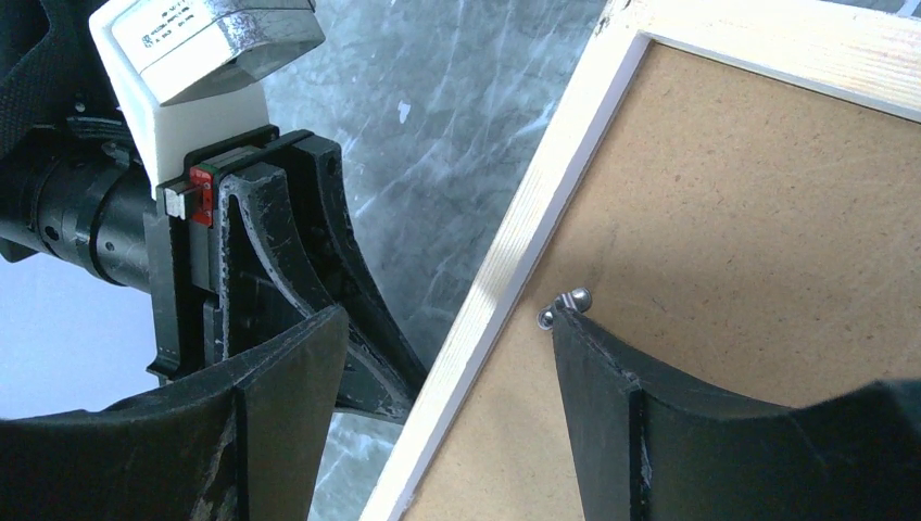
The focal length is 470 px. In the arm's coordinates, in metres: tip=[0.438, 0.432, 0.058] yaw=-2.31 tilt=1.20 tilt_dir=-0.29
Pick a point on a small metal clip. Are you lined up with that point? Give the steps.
Small metal clip: at (570, 299)
Spot straight below the gripper: (507, 317)
Gap right in the image ≈ 0.024 m
Gap up in the image ≈ 0.006 m
Image right, in the arm's axes = (cos(yaw), sin(yaw)) = (cos(-2.31), sin(-2.31)) = (-0.674, -0.739)
Image up, in the arm's axes = (-sin(yaw), cos(yaw)) = (0.739, -0.674)
Move = gap right * image right + gap up * image up = 0.024 * (-0.674, -0.739) + 0.006 * (0.739, -0.674) = (-0.012, -0.022) m
Target = tip + move = (0.438, 0.432) + (-0.012, -0.022) = (0.426, 0.410) m
Distance to move = sqrt((-0.012)^2 + (-0.022)^2) = 0.025 m
Lined up (within 0.02 m)? 0.025 >= 0.02, so no
